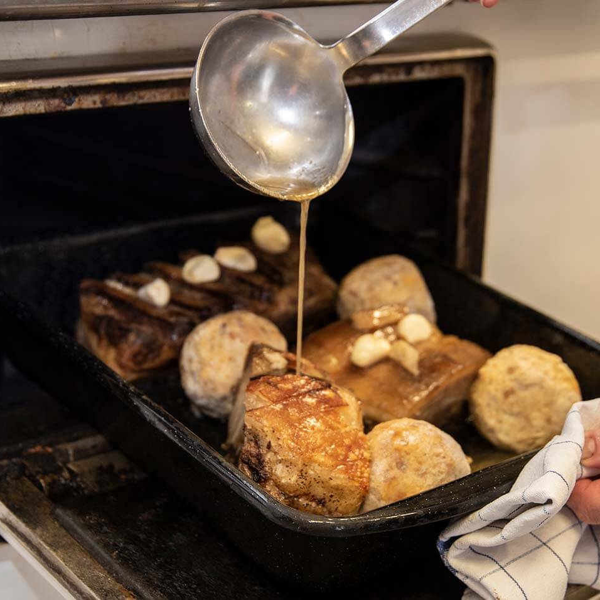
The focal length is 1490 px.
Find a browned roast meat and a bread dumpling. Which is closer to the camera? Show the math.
Browned roast meat: at (192, 304), depth ≈ 101.0 cm
Bread dumpling: at (523, 397), depth ≈ 90.8 cm
Depths: 90.8 < 101.0
Closer to the camera: bread dumpling
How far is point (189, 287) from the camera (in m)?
1.021
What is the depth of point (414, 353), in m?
0.947
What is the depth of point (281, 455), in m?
0.800
